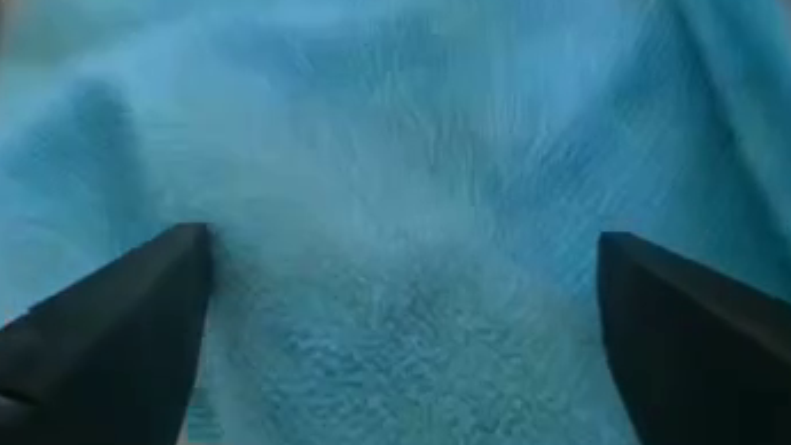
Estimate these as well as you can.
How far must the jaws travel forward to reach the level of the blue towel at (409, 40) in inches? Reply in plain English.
Roughly 1.3 in.
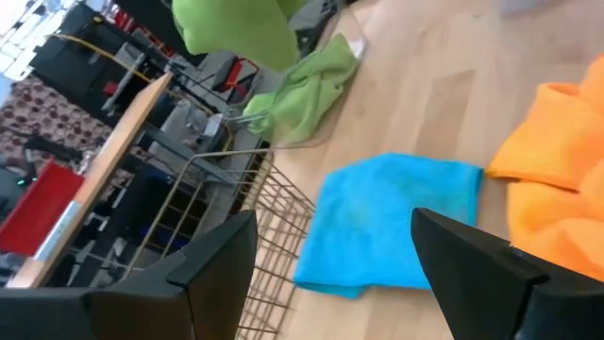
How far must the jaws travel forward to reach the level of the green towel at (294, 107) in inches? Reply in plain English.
Roughly 15.2 in.
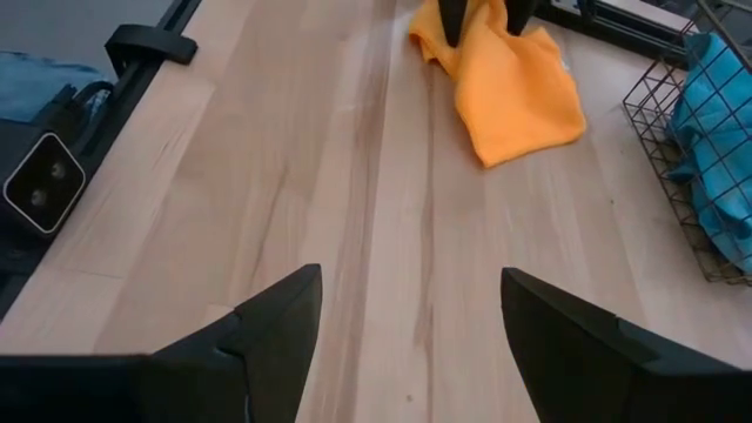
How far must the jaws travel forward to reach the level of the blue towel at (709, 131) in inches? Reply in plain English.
Roughly 10.7 in.
